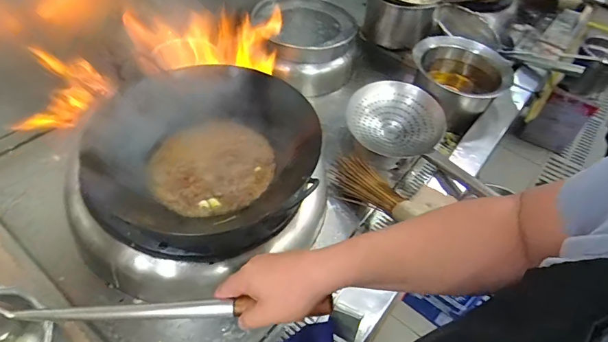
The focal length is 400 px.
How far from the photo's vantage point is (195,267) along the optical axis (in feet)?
2.352

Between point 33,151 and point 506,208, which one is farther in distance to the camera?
point 33,151

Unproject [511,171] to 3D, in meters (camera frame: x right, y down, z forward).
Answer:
(1.017, 0.002, 1.940)

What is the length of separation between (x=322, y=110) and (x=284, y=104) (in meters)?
0.300

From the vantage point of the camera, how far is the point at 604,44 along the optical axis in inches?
63.10

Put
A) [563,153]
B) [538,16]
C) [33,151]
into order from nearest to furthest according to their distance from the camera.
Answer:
[33,151]
[538,16]
[563,153]

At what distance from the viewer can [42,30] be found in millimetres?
1027

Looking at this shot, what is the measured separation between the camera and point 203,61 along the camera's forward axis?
0.882 m

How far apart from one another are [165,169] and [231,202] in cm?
15.4

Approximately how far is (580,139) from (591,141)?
70mm

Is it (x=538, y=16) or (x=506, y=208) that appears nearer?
(x=506, y=208)

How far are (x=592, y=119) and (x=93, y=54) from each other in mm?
2048

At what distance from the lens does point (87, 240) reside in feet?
2.404

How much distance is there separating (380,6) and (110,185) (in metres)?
0.884

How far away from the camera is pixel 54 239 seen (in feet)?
2.505

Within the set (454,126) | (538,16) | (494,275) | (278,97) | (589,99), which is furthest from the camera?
(589,99)

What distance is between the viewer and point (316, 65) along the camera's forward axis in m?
1.117

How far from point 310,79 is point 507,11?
2.684 ft

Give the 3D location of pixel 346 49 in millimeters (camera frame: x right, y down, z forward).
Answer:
(122, -346, 1125)

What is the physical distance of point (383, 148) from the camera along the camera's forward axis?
99.1 cm

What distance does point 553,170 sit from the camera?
1958mm

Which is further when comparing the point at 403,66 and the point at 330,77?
the point at 403,66

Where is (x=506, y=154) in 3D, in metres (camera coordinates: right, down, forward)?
(0.979, -0.081, 1.919)
